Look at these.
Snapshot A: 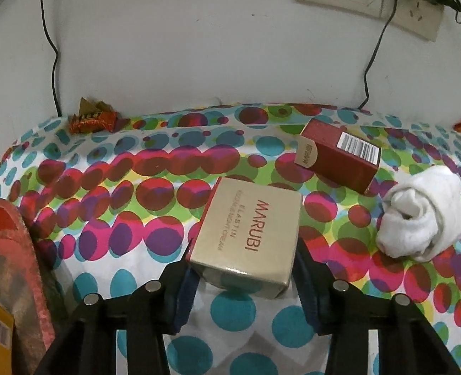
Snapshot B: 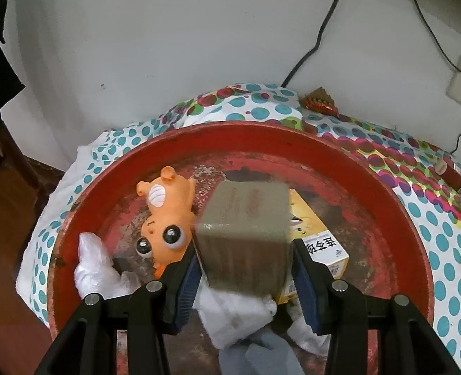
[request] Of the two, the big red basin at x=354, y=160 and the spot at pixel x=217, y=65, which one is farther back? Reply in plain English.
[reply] Out of the big red basin at x=354, y=160 and the spot at pixel x=217, y=65, the one further from the camera is the spot at pixel x=217, y=65.
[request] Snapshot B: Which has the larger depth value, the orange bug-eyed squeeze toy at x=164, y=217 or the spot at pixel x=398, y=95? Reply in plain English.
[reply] Looking at the orange bug-eyed squeeze toy at x=164, y=217 and the spot at pixel x=398, y=95, the one further back is the spot at pixel x=398, y=95.
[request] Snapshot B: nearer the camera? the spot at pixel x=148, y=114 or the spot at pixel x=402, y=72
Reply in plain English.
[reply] Of the spot at pixel x=148, y=114 and the spot at pixel x=402, y=72, the one in front from the camera's view is the spot at pixel x=402, y=72.
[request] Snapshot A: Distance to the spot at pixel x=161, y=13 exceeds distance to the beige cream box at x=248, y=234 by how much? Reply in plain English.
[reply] The depth of the spot at pixel x=161, y=13 exceeds that of the beige cream box at x=248, y=234 by 6 cm.
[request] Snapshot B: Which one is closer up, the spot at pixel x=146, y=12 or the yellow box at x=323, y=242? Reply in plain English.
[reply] In the comparison between the spot at pixel x=146, y=12 and the yellow box at x=323, y=242, the closer to the camera is the yellow box at x=323, y=242.
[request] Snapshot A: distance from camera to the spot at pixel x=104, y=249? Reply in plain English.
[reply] The depth of the spot at pixel x=104, y=249 is 13 cm.
